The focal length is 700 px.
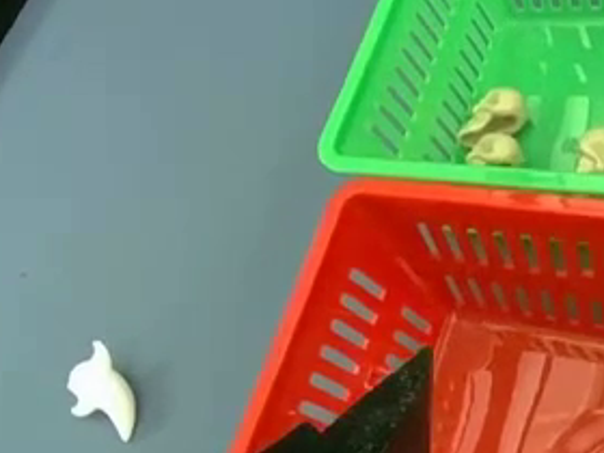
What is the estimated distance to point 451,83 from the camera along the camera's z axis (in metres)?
0.226

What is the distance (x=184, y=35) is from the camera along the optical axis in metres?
0.346

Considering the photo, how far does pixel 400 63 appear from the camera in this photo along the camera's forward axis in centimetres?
20.7

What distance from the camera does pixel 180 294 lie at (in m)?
0.268

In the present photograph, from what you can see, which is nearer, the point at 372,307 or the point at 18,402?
the point at 372,307

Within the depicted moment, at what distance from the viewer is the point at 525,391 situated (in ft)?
0.600

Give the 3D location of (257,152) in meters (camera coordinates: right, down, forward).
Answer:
(-0.016, -0.029, 0.285)

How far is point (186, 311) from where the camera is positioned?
0.263 m

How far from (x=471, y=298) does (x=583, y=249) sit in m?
0.045

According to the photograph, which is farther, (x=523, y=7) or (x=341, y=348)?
(x=523, y=7)

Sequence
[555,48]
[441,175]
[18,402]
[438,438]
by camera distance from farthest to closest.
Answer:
[18,402]
[555,48]
[438,438]
[441,175]

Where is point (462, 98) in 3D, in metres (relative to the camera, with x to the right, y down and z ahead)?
(0.054, -0.043, 0.231)

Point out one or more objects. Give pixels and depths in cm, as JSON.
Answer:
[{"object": "red basket", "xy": [333, 339], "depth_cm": 17.4}, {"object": "white ghost", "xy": [102, 389], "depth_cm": 25.3}, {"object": "green basket", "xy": [410, 102], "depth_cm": 21.1}]

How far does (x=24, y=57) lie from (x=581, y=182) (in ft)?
1.104

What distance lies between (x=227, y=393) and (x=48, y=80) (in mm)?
217

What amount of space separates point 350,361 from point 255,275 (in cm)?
7.6

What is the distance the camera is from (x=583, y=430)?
17.0 centimetres

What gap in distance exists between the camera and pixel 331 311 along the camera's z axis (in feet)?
0.569
